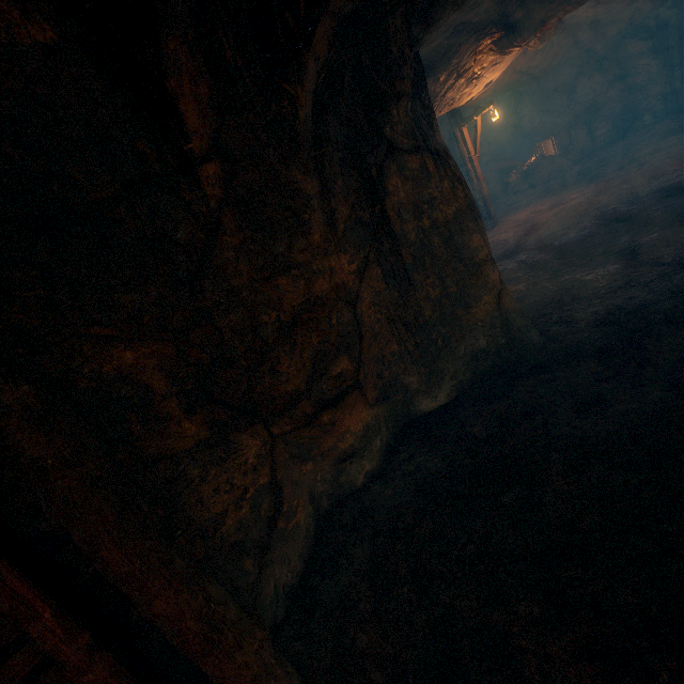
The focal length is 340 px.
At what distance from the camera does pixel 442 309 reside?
498 centimetres

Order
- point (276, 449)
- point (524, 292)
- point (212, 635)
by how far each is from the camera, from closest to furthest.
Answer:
point (212, 635), point (276, 449), point (524, 292)

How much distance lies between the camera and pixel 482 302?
512 cm

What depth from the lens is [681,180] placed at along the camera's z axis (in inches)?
336

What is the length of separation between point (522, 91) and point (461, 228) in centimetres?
2147

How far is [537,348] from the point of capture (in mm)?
5062

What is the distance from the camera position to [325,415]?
3.67 metres

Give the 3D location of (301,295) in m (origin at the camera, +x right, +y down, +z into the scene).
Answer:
(-0.38, -0.44, 3.26)

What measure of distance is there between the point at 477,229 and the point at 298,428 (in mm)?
3919

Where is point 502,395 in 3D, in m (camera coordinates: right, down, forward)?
(2.14, 0.72, 4.55)

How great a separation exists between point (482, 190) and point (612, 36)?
44.7ft

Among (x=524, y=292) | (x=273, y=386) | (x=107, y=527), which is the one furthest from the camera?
(x=524, y=292)

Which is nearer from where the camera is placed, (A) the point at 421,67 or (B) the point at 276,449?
(B) the point at 276,449

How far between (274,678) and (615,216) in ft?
35.1

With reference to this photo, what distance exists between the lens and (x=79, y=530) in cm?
171

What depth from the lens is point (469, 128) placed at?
19.8 metres

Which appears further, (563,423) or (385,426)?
(385,426)

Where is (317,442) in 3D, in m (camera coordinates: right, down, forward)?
(-0.27, 1.15, 3.90)

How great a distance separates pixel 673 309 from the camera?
4.46m

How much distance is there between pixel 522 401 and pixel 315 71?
4220 mm

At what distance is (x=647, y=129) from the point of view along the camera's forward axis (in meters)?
17.3

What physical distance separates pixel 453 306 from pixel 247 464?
3.53 metres

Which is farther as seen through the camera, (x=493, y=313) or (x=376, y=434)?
(x=493, y=313)
